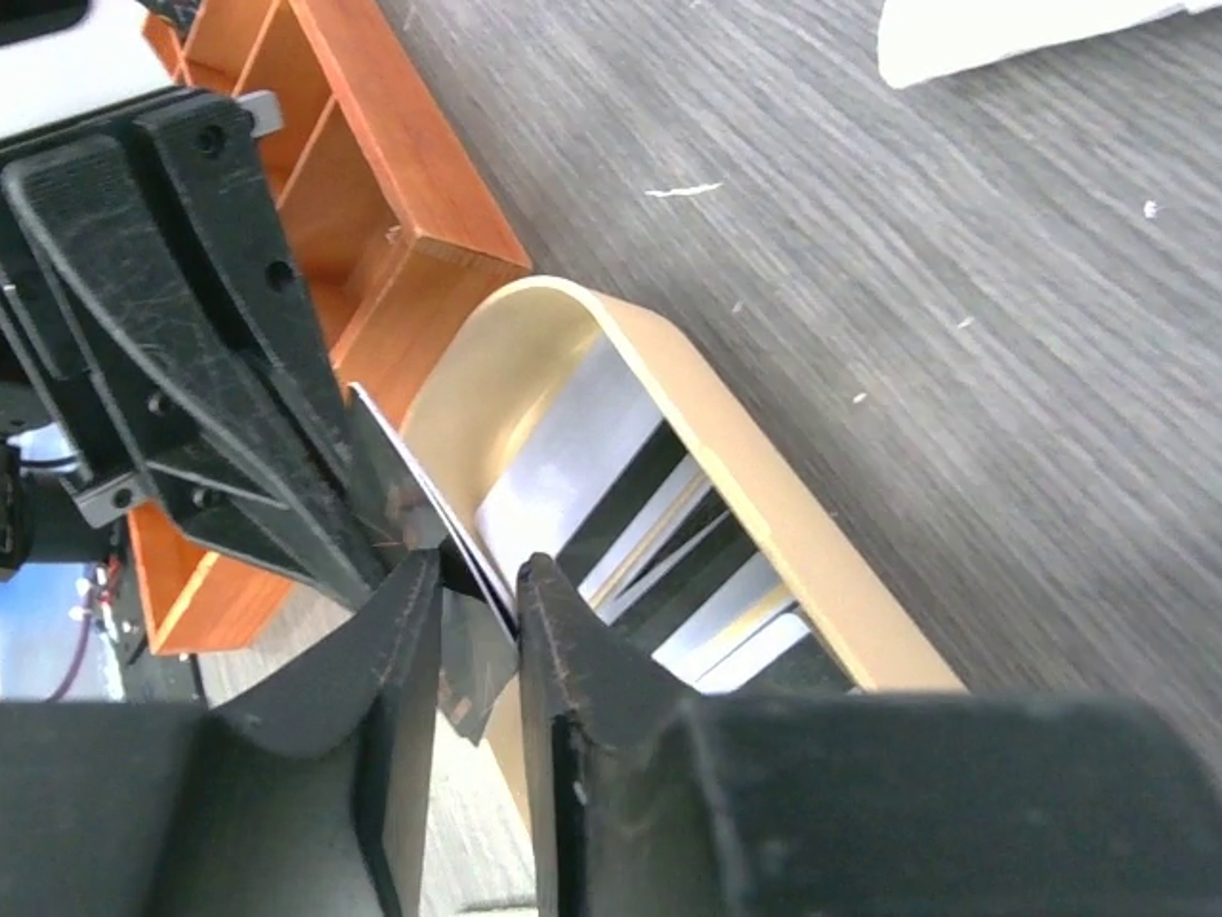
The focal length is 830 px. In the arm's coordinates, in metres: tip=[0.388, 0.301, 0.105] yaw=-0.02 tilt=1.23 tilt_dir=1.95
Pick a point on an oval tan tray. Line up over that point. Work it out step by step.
Oval tan tray: at (493, 383)
Going straight down, the gripper lands at: (702, 580)
Gap right in the image ≈ -0.069 m
Gap up in the image ≈ 0.063 m
Image right, in the arm's axes = (cos(yaw), sin(yaw)) = (cos(-0.02), sin(-0.02)) = (1.000, -0.020)
Image up, in the arm's axes = (-sin(yaw), cos(yaw)) = (0.020, 1.000)
Move = gap right * image right + gap up * image up = -0.069 * (1.000, -0.020) + 0.063 * (0.020, 1.000) = (-0.068, 0.064) m
Goal = tip + move = (0.388, 0.301) + (-0.068, 0.064) = (0.320, 0.365) m
Distance to move = sqrt((-0.068)^2 + 0.064^2) = 0.093 m
Lined up before the move (within 0.02 m)? 0.093 >= 0.02, so no
